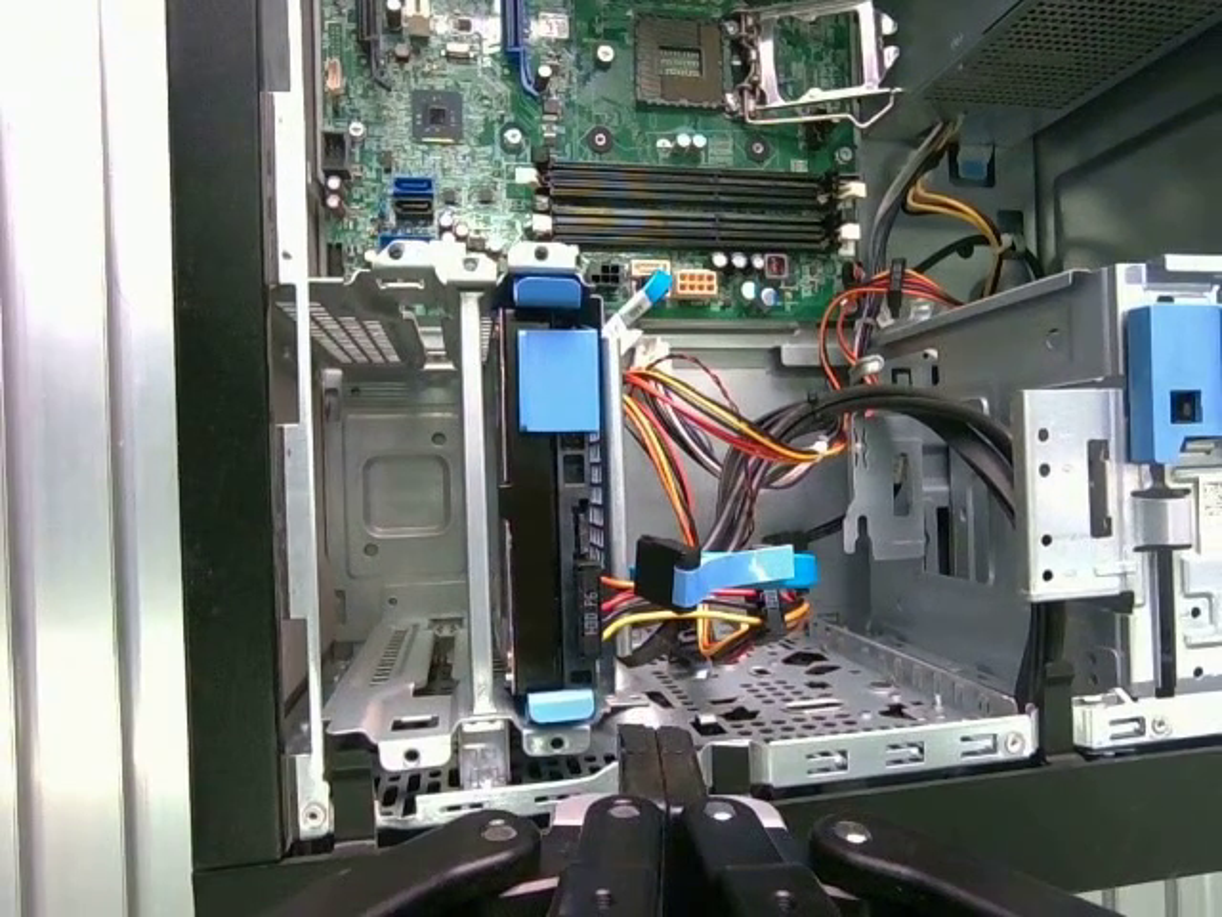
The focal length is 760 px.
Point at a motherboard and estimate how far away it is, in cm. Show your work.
Position in the image: (489, 125)
Edges: (321, 153), (854, 161)
Span in the image = √((854 − 321)² + (161 − 153)²) = 533 px
True span ≈ 24.6 cm
Distance from the camera = focal length × true span / span in the image = 760 × 24.6 / 533 = 35.1 cm
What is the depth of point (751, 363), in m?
0.369
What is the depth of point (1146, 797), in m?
0.209
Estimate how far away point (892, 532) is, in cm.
32.2
